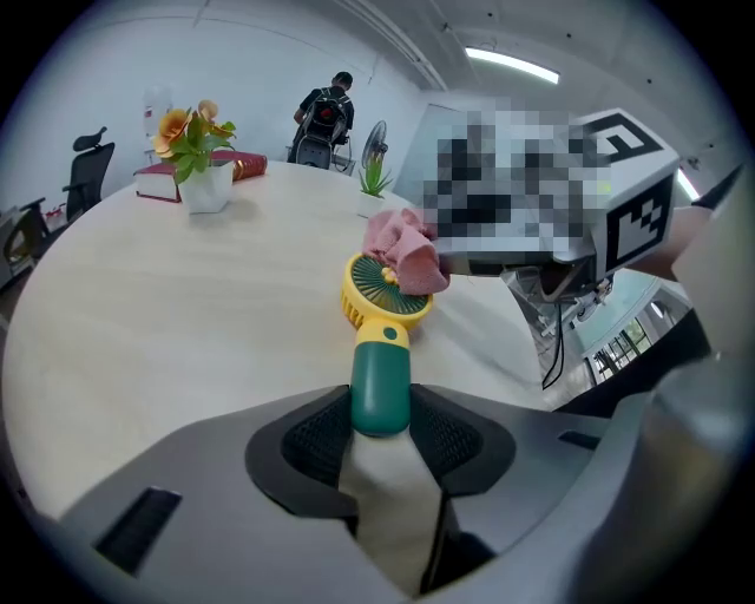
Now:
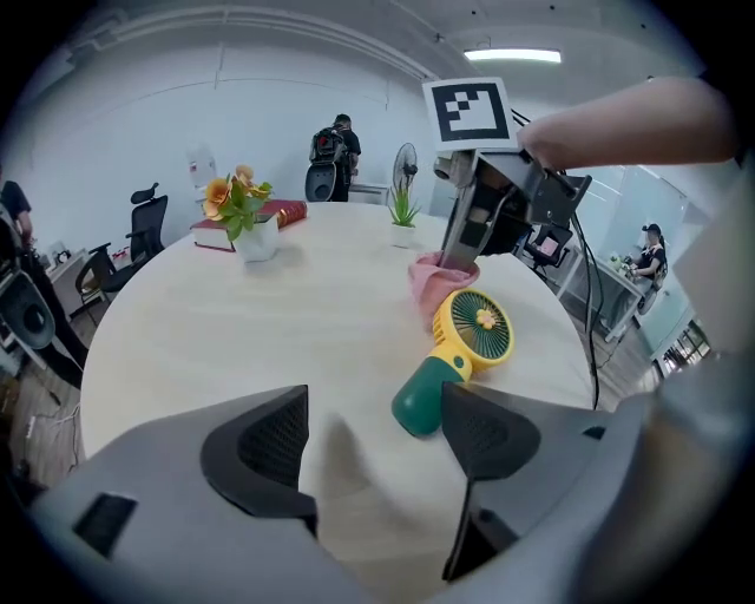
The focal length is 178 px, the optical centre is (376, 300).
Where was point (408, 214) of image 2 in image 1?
[379, 183]
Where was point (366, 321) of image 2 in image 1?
[325, 287]
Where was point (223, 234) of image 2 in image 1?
[170, 179]
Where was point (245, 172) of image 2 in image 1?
[209, 108]
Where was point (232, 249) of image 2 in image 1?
[178, 198]
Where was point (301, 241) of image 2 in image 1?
[256, 197]
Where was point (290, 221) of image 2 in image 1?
[247, 175]
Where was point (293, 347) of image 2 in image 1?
[238, 312]
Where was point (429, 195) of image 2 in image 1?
[396, 177]
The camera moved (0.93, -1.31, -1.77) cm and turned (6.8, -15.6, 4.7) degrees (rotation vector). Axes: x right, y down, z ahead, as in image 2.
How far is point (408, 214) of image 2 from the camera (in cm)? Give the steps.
Match in image 1: (379, 183)
Lens distortion: too large to triangulate
Depth ≈ 34.1 cm
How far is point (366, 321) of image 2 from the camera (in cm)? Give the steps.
Match in image 1: (325, 287)
Lens distortion: small
With the camera's turn undone = (325, 287) rotated by (-6.8, 15.6, -4.7) degrees = (375, 310)
Disparity in y = 310 - 321 = -11 px
Pixels from centre = 310 - 300 = 10 px
Depth = (focal length × move down - pixels from centre × move ahead) / disparity = (178 × (-1.31) - 10 × (-1.77)) / (-11) = (-233.18 - (-17.7)) / (-11) = -215.48 / (-11) = 19.6 cm
